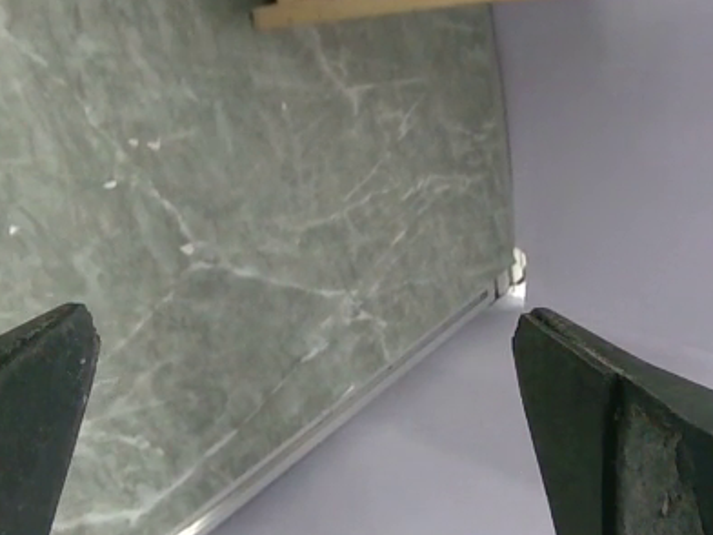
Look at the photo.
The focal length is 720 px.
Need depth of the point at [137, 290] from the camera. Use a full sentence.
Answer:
Along the camera's viewing axis, the point at [137, 290] is 19 inches out.
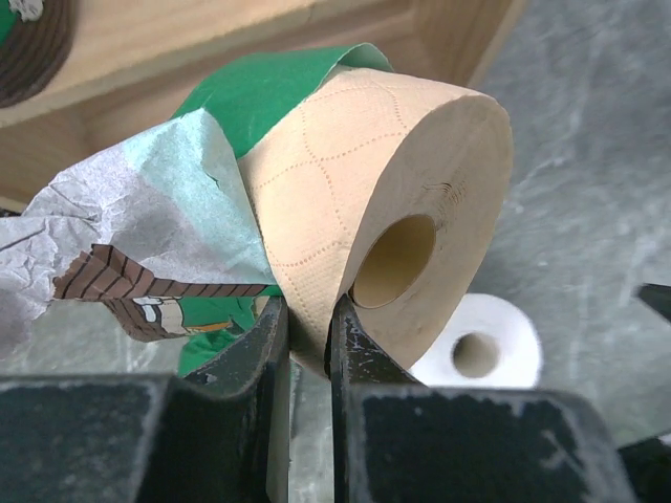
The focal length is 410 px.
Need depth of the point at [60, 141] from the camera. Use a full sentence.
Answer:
Along the camera's viewing axis, the point at [60, 141] is 15 inches out.
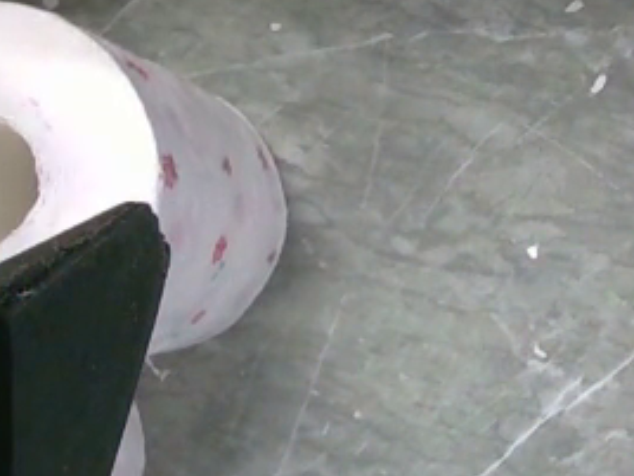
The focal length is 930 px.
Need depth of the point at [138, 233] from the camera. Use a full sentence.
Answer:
Along the camera's viewing axis, the point at [138, 233] is 6 inches out.
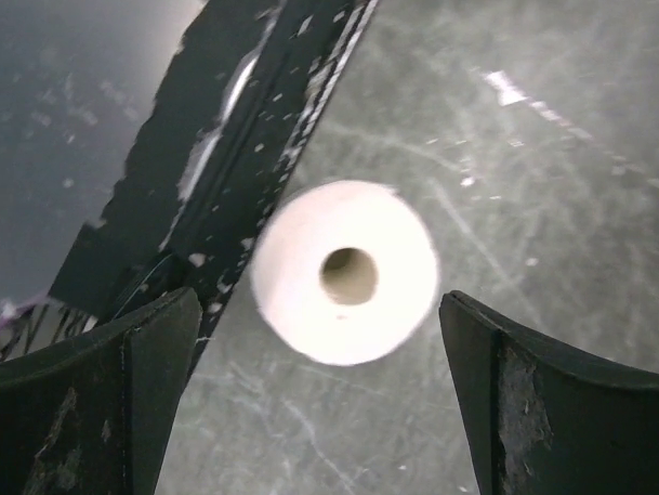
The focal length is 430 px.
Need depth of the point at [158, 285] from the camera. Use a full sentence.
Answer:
Along the camera's viewing axis, the point at [158, 285] is 13 inches out.
